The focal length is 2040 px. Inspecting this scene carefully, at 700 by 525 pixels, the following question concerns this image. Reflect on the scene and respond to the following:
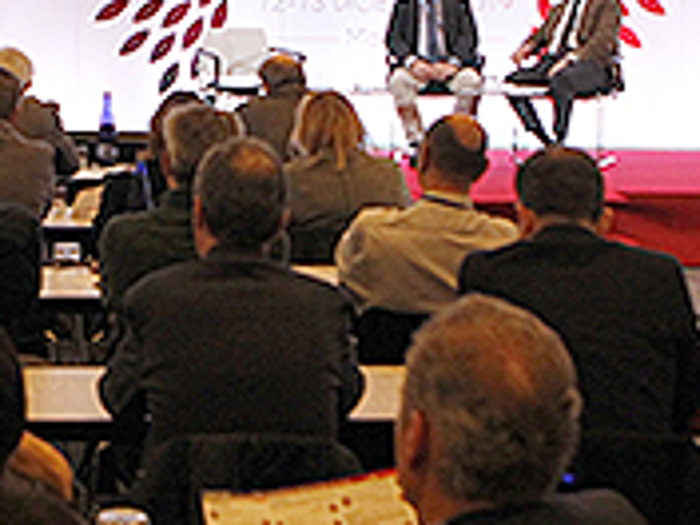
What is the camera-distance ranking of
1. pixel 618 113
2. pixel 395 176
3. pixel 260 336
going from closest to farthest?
pixel 260 336 → pixel 395 176 → pixel 618 113

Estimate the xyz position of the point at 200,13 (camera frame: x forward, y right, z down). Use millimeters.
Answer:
(13173, -959, -1607)

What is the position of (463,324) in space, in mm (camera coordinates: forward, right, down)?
(2228, 120, 66)

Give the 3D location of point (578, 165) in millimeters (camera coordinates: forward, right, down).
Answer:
(4294, 466, -201)

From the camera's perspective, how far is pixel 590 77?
1216 centimetres

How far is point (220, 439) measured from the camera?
139 inches

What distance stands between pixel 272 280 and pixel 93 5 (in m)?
9.53

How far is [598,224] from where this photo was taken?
4.38 meters

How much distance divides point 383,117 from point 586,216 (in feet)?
29.6

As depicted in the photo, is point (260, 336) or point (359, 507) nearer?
point (359, 507)

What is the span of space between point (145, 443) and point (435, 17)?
8.86 metres

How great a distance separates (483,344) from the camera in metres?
2.19

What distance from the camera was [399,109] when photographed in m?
12.4

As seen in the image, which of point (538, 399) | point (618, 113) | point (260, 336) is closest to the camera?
point (538, 399)

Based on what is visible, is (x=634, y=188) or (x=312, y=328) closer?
(x=312, y=328)

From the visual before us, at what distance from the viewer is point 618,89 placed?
12.3 m

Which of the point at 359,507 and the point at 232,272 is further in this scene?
the point at 232,272

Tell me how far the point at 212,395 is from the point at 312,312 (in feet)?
0.80

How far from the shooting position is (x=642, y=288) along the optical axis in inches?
163

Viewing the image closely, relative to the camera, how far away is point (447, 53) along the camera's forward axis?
1259 centimetres

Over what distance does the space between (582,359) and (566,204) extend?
0.34 metres

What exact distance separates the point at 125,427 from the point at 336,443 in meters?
0.51

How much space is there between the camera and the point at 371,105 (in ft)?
43.5
